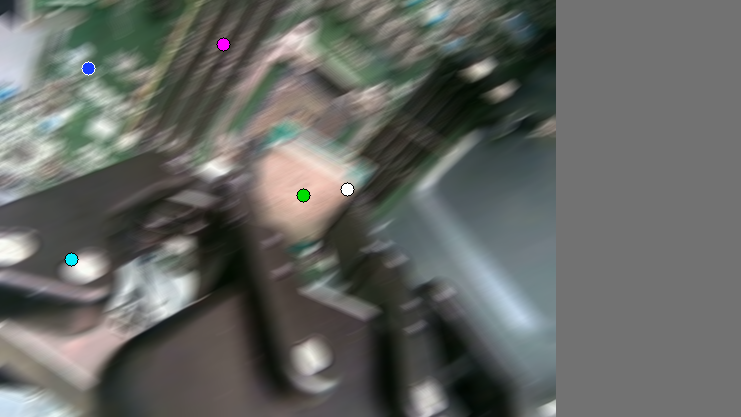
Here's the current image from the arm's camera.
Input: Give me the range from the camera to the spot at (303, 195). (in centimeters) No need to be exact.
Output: The camera is 14 centimetres from the spot at (303, 195).
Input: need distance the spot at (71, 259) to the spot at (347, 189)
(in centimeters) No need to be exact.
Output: approx 11 centimetres
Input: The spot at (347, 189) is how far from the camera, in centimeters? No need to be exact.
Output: Looks like 14 centimetres.
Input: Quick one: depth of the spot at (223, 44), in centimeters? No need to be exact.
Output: 19 centimetres.
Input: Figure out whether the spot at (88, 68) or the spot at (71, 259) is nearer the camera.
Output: Pretty sure it's the spot at (71, 259).
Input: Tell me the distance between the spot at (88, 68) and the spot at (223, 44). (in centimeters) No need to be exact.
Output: They're about 8 centimetres apart.
